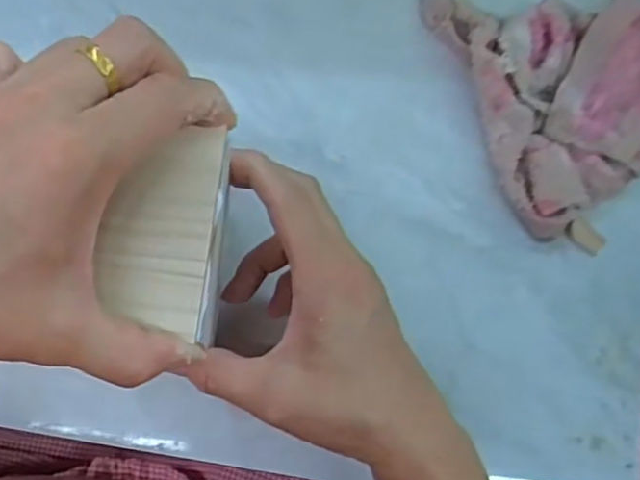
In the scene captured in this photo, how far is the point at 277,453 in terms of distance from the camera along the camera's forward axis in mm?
361

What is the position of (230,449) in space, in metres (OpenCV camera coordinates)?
(-0.050, 0.118, 0.362)

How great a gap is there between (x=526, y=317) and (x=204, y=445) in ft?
0.657

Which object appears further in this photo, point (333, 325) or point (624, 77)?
point (624, 77)

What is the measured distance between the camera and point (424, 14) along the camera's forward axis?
1.394 ft

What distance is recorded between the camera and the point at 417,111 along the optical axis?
1.355 feet

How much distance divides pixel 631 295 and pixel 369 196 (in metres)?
0.160

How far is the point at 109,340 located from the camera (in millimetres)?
220

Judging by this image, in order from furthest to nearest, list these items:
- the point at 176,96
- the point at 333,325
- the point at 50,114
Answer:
the point at 333,325 > the point at 176,96 > the point at 50,114

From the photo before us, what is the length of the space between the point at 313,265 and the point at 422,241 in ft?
0.438

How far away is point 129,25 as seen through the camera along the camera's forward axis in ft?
0.741

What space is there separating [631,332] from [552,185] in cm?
9.5

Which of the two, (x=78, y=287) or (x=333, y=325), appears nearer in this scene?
(x=78, y=287)

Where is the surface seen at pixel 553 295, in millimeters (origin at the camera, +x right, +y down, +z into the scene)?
(134, 33, 405)

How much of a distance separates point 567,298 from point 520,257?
36 millimetres

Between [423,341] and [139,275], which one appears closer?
[139,275]

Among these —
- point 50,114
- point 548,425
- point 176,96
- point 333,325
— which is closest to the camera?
point 50,114

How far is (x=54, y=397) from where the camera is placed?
0.357 metres

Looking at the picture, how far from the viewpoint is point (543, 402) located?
39.1cm

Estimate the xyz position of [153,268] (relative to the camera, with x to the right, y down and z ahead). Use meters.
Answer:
(-0.064, 0.011, 0.247)

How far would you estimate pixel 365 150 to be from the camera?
0.406m

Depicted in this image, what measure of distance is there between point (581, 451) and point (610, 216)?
0.135 metres

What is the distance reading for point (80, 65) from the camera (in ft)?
0.707
